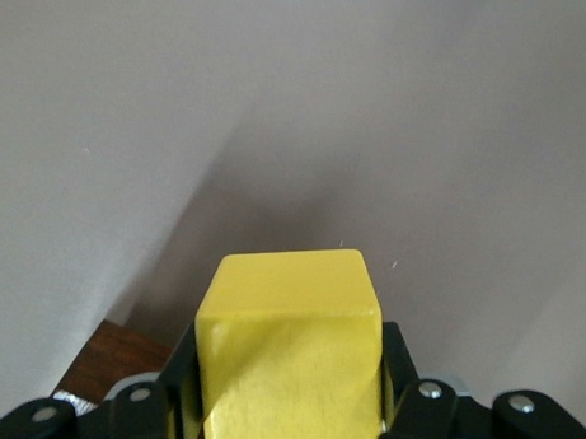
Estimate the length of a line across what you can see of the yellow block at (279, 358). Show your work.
True size ≈ 4.8 cm
Edge pixels: (200, 358), (380, 358)
Apparent size = 380 - 200 = 180 px
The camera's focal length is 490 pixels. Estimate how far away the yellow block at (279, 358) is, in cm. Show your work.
Depth = focal length · true size / apparent size = 490 · 4.8 / 180 = 13.1 cm
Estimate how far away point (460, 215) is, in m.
0.458
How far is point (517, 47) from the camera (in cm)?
42.6
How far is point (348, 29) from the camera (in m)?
0.411
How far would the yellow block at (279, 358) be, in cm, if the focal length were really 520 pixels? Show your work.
Depth = focal length · true size / apparent size = 520 · 4.8 / 180 = 13.9 cm
